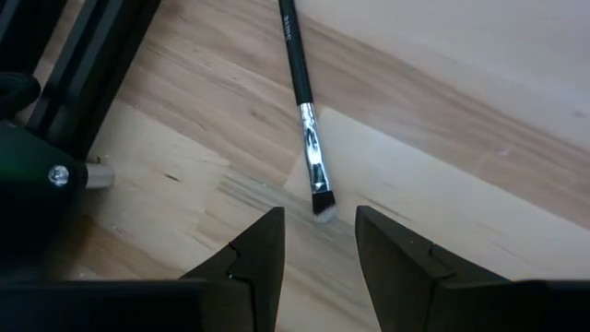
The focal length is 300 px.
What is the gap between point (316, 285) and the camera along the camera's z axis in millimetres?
138

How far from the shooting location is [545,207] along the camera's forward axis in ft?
0.406

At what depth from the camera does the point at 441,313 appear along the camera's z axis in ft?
0.182

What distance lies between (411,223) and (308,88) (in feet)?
0.254

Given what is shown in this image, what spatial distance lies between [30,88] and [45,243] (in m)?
0.074

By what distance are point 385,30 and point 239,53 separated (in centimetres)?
7.1

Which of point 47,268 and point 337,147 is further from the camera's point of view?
point 47,268

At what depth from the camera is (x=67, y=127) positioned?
144 mm

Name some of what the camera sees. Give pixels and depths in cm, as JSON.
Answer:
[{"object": "thin dark paintbrush", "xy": [304, 111], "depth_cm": 14.0}]

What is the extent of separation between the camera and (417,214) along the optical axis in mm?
132

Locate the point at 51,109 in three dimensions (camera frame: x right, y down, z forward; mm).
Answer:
(-119, -29, 143)

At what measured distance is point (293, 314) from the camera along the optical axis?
13.9cm

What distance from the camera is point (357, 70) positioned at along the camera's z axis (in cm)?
13.9

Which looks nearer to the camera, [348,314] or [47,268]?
[348,314]

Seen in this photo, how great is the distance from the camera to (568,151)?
123 mm

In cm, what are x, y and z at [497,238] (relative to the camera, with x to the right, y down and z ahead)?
(8.6, 3.0, 12.6)

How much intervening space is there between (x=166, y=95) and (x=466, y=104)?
0.477 ft
